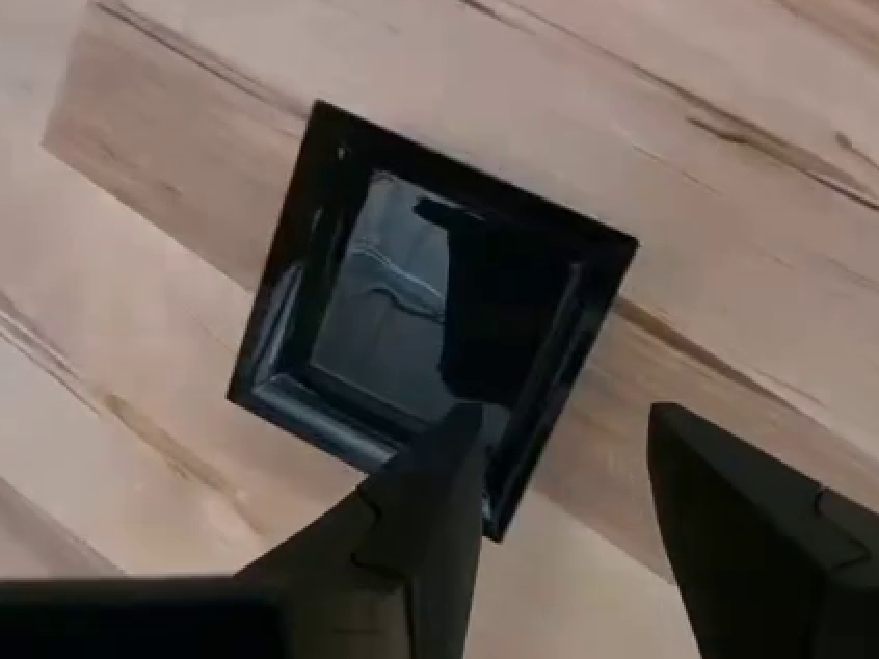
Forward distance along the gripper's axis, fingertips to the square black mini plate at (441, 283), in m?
0.030 m
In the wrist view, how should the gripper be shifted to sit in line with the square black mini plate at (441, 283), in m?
0.024 m to the left, 0.014 m up
